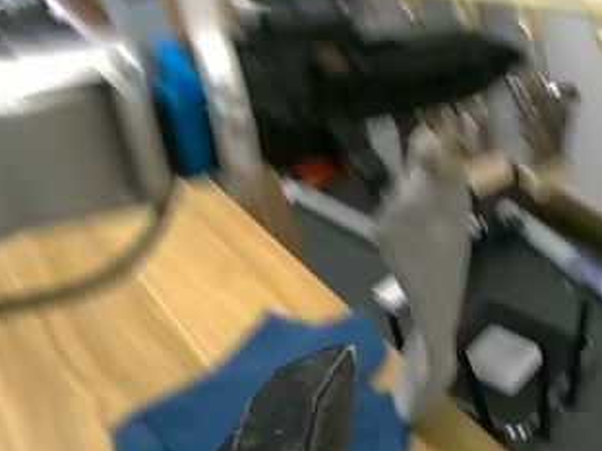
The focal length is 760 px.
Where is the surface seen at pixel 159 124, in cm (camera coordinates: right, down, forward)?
(-4.6, -3.3, 26.9)

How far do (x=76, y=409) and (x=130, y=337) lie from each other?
6.5 cm

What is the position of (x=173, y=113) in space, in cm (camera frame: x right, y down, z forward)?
(-4.1, -3.7, 26.8)

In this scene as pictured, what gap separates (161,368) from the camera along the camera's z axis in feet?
1.71

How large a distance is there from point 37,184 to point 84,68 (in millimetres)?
40

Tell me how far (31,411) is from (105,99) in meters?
0.32

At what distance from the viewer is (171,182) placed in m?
0.28

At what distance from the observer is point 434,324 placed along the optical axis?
39.3 centimetres

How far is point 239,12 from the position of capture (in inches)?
10.73

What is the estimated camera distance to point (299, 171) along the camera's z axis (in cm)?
29.1

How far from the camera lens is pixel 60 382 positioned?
1.739 feet

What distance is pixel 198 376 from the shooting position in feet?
1.64

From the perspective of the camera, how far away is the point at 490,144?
32.9 cm

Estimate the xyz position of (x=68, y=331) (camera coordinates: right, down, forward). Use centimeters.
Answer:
(-16.3, 7.8, 57.2)

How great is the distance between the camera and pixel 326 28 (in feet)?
0.90

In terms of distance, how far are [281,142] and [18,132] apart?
0.08 meters

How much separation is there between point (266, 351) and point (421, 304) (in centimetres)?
15.3

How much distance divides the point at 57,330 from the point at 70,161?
34.1 centimetres
